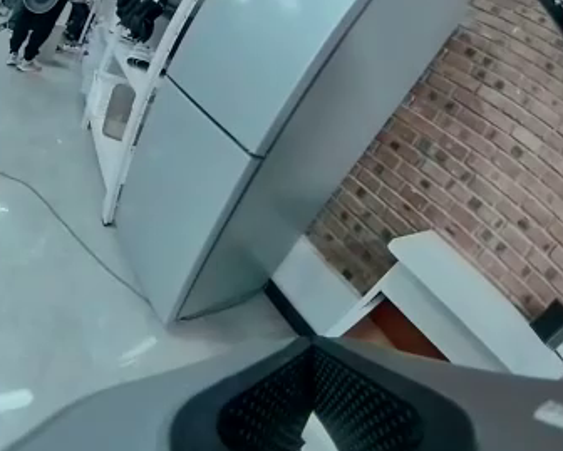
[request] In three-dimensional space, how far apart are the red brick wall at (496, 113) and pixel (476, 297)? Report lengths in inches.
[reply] ~27.0 in
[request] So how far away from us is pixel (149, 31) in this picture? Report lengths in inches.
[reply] The camera is 31.3 in from pixel (149, 31).
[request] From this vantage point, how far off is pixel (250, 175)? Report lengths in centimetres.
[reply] I'd estimate 56.5 cm.
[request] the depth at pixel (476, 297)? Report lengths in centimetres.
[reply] Depth: 42.1 cm.
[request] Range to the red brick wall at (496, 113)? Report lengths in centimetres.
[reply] It's roughly 65.2 cm from the lens.
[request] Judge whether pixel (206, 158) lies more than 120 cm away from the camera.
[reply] No
